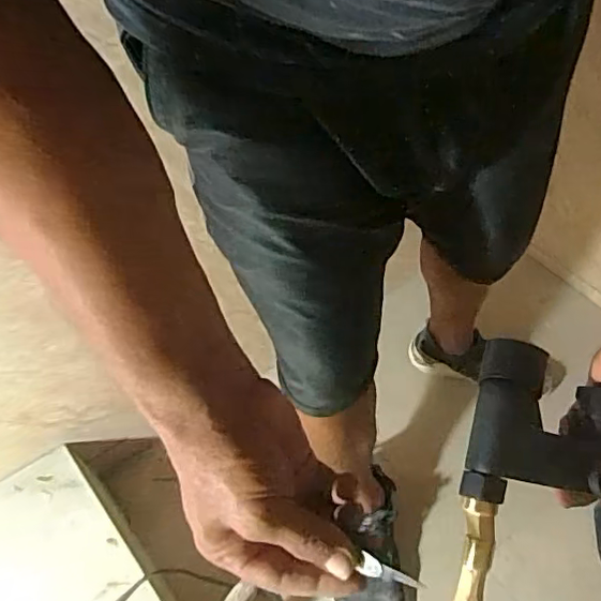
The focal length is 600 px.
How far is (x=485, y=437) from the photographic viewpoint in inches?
14.61

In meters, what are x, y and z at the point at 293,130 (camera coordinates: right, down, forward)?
(0.004, -0.129, 0.492)

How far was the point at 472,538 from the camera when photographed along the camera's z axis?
0.352 metres

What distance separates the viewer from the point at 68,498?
1010 mm

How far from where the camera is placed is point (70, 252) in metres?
0.350

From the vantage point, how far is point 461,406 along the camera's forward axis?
108.3 cm

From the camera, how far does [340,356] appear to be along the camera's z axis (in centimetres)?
63.8

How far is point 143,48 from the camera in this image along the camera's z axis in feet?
1.550

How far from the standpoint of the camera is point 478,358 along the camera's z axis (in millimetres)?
1082

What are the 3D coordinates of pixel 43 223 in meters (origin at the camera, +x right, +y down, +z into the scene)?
(-0.119, -0.036, 0.347)

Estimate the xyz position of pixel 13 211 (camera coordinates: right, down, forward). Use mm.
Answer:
(-131, -41, 346)

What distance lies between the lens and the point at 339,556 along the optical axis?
0.349 meters
